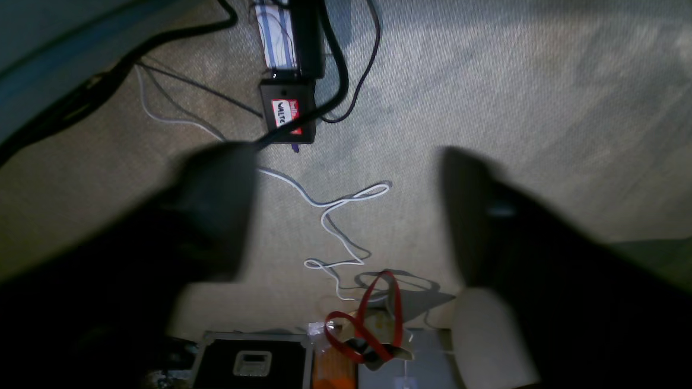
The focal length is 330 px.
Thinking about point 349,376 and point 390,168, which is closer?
point 390,168

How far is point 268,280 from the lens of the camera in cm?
107.8

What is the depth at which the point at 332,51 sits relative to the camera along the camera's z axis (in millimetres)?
571

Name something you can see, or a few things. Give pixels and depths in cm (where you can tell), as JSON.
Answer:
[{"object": "white cable", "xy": [332, 208]}, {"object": "red label", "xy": [288, 114], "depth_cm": 59.9}, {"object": "red strap", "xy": [373, 343], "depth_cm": 102.9}]

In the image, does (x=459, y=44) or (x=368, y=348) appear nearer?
(x=459, y=44)

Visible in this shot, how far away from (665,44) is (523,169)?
0.32 meters

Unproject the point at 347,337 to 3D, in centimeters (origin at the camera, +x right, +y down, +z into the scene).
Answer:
(0.5, 48.5, 110.1)

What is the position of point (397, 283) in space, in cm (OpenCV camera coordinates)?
(17.3, 29.5, 108.3)

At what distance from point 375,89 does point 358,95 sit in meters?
0.04

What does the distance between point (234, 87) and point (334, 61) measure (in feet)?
0.64

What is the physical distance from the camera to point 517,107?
647mm

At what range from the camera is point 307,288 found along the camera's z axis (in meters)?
1.11

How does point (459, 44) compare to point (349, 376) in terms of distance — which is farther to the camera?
point (349, 376)

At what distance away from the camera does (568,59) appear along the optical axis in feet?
1.91

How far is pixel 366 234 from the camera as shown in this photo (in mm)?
913

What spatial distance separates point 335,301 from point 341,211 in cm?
46.4

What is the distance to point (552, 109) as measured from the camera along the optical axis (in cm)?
65.2

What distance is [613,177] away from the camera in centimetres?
77.5
